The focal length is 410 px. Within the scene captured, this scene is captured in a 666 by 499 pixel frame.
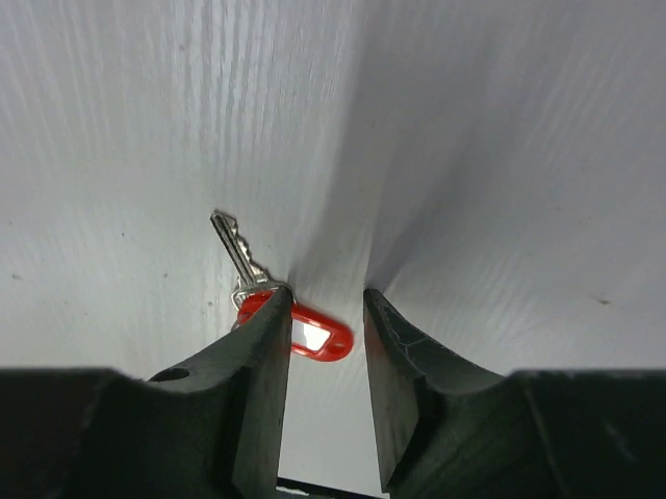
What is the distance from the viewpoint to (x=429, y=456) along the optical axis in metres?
0.06

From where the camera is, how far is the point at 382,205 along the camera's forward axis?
124mm

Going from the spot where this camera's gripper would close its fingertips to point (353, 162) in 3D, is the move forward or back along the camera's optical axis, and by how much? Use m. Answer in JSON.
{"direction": "back", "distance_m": 0.034}

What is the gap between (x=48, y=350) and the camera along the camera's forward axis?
7.98 inches

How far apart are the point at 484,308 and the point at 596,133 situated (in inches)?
2.67

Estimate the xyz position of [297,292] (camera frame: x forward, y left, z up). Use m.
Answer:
(0.153, 0.013, -0.016)

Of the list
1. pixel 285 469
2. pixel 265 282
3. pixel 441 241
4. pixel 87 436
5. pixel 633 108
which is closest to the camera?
pixel 87 436

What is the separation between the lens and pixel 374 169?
11.7 centimetres

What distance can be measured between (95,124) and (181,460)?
0.354ft

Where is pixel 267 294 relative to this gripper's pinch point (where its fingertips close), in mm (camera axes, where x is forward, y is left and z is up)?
(5, 23, 0)

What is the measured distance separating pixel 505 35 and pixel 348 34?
0.117 feet

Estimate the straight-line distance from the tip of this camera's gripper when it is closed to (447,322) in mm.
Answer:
46

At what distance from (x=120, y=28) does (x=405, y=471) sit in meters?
0.12

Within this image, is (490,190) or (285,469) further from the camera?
(285,469)

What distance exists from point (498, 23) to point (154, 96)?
0.09m

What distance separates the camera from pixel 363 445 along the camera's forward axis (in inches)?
8.84

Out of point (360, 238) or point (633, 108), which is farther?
point (360, 238)

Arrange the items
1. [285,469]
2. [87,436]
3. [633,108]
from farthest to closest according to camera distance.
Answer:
1. [285,469]
2. [633,108]
3. [87,436]

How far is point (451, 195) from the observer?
11.9cm

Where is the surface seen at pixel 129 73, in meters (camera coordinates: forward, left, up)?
(0.108, 0.054, 0.047)

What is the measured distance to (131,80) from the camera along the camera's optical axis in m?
0.11

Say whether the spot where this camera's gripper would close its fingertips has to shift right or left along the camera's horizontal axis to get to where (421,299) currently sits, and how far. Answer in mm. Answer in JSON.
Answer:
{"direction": "right", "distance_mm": 34}

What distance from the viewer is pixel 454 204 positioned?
120 millimetres

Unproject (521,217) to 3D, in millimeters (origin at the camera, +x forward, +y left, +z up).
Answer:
(120, -56, 10)

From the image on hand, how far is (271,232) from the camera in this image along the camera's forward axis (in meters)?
0.14

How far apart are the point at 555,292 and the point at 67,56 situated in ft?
0.54
